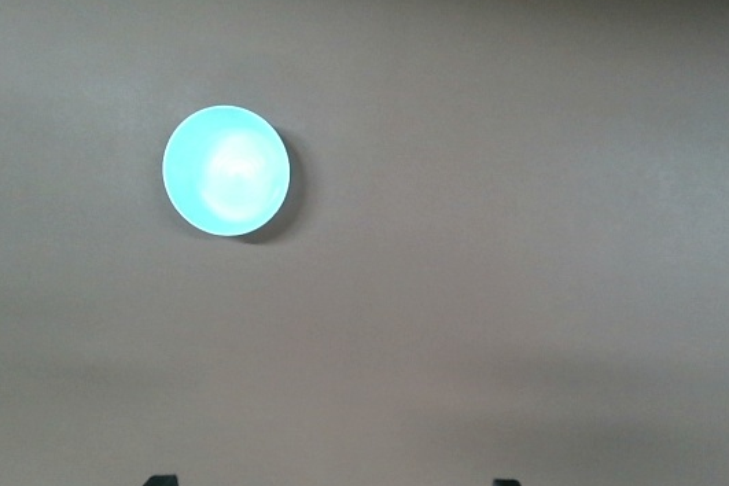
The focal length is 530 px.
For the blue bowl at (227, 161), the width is 4.7 in.
